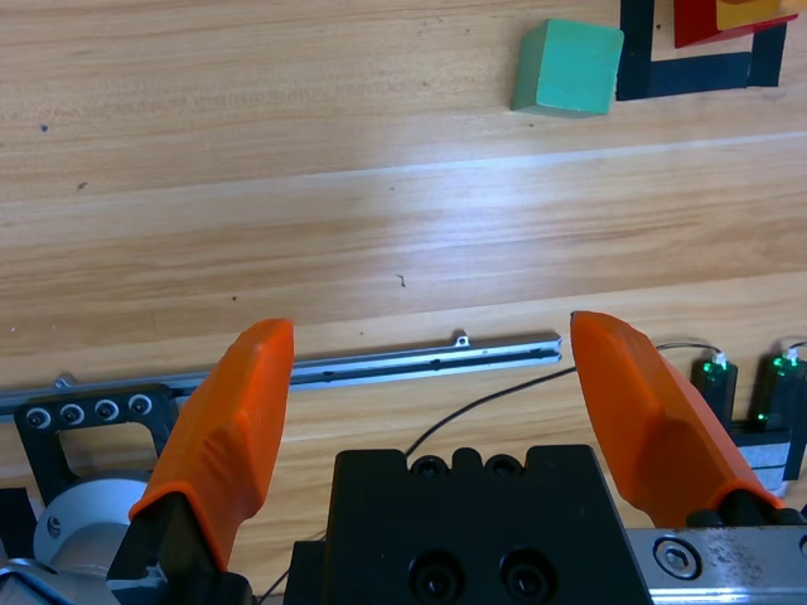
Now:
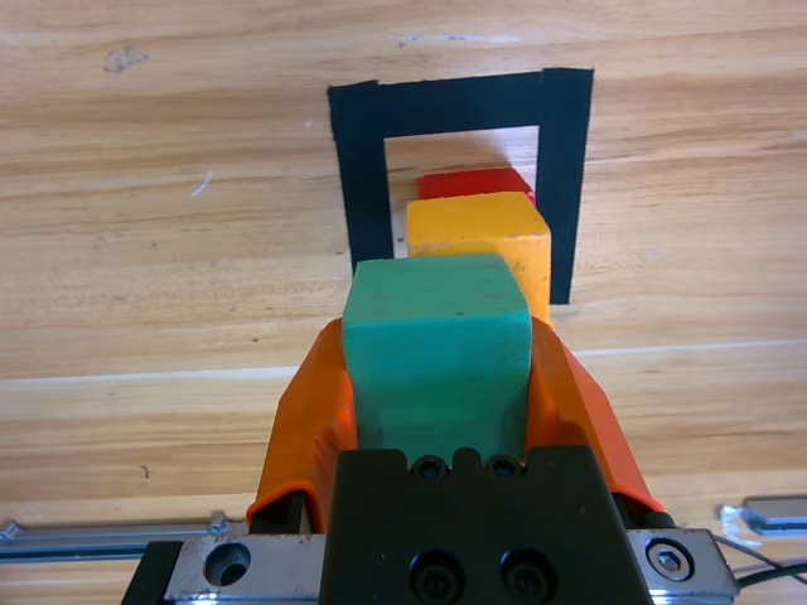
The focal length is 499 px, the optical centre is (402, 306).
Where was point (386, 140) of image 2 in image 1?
out of view
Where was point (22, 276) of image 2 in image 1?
[347, 63]
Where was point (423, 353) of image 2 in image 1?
out of view
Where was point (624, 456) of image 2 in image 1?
on the gripper
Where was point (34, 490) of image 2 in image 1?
[286, 314]
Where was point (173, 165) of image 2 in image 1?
out of view
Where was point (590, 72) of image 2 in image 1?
out of view
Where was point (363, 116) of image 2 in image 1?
out of view
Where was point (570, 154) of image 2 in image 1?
out of view
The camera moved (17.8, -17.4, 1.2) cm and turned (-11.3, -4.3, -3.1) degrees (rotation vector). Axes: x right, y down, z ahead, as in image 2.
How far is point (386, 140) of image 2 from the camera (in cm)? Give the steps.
In image 1: out of view, so can't triangulate
Depth by eye ~ 20.2 cm
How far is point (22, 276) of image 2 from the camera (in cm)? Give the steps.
In image 1: (347, 63)
Lens distortion: small
Without the rotation = (347, 63) rotated by (11.3, 4.3, 3.1) degrees = (398, -74)
Disparity in x = 398 - 22 = 376 px
Pixels from centre = 398 - 402 = -4 px
Depth = (focal length * move right - pixels from centre * move ahead) / disparity = (499 * 17.8 - (-4) * 1.2) / 376 = (8882.2 - (-4.8)) / 376 = 8887 / 376 = 23.6 cm
